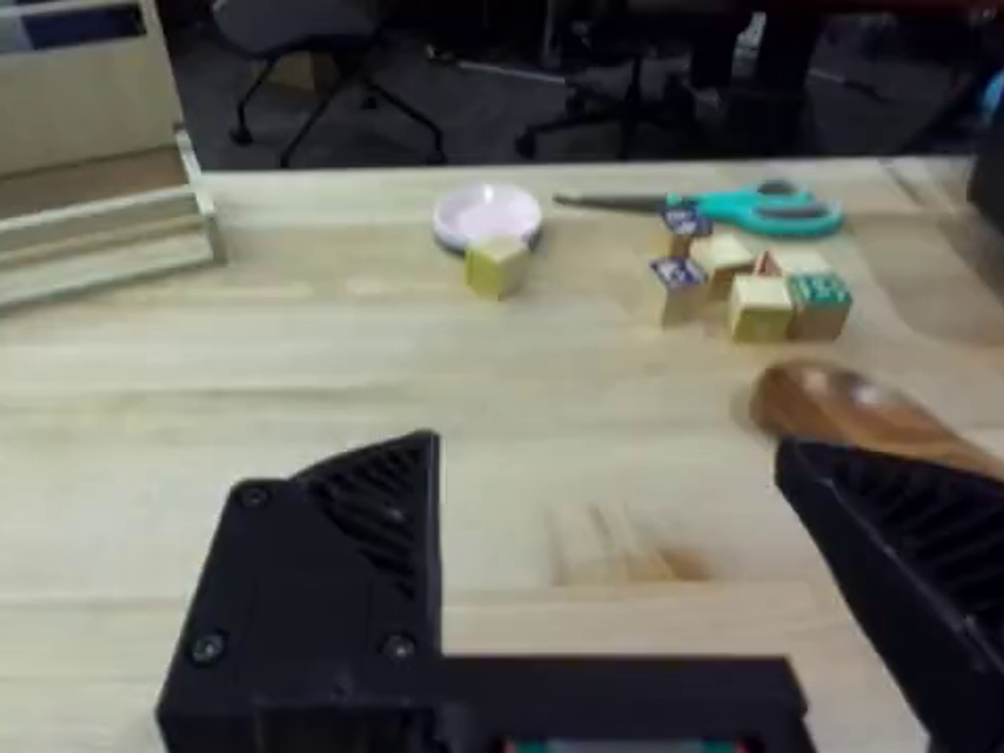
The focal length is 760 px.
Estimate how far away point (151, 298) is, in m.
0.52
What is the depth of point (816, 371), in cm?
41.5
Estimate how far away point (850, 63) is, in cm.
360.1
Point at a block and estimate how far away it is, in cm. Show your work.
Pixel: (762, 295)
Edges: (760, 277), (760, 341)
Size in pixels = 341 - 277 = 64 px
Physical size ≈ 4.0 cm
Distance from the camera = focal length * physical size / size in pixels = 760 * 4.0 / 64 = 47.5 cm
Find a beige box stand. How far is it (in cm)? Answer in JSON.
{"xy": [44, 143], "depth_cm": 55.9}
